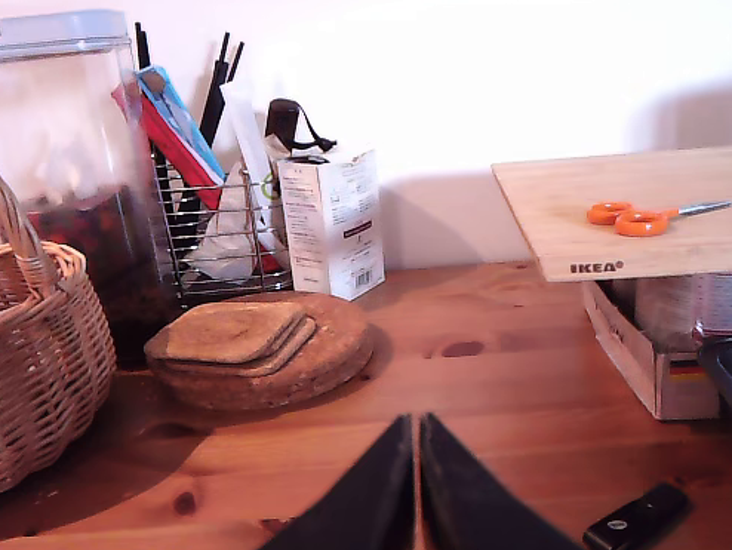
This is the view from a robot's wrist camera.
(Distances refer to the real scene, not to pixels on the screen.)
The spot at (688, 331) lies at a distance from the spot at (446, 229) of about 379mm.
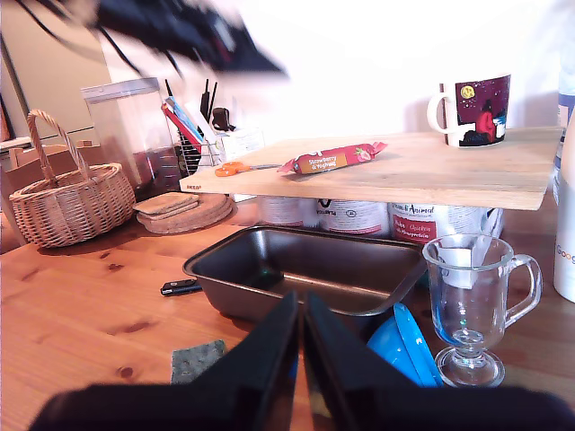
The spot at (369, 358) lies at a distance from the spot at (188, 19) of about 412mm.
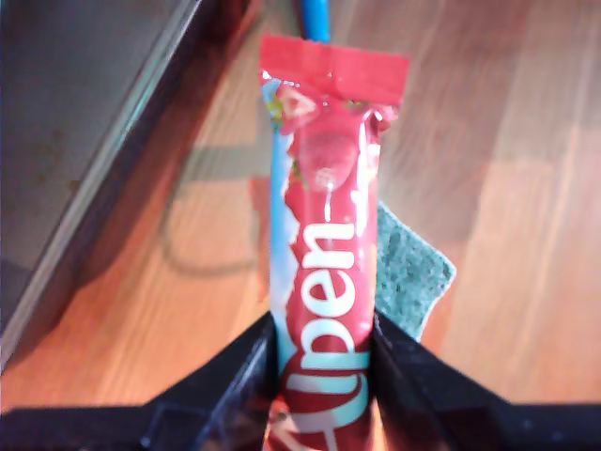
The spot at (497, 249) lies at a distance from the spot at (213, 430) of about 173mm.
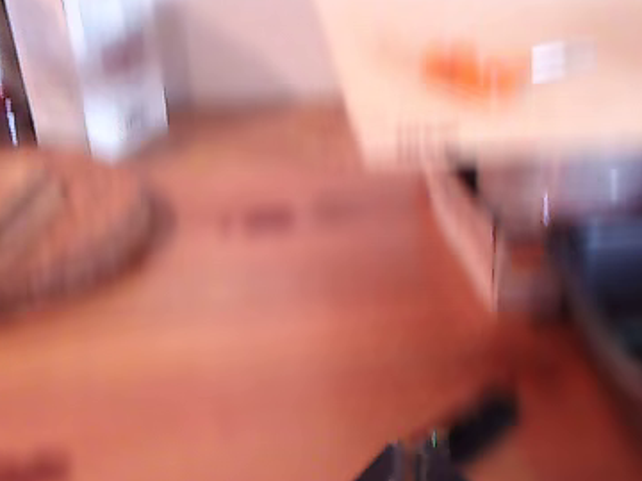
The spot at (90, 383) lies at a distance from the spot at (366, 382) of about 156mm.
